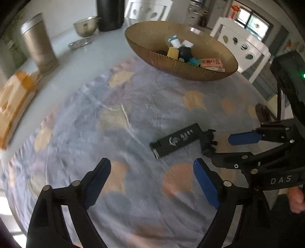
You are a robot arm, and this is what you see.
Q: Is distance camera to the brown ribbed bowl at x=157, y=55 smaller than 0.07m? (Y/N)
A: N
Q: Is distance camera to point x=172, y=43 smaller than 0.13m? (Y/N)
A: N
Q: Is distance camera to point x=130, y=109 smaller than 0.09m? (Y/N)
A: N
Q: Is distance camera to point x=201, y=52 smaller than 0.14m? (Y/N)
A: N
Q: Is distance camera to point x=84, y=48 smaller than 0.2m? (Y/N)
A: N
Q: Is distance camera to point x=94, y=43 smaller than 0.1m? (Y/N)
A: N
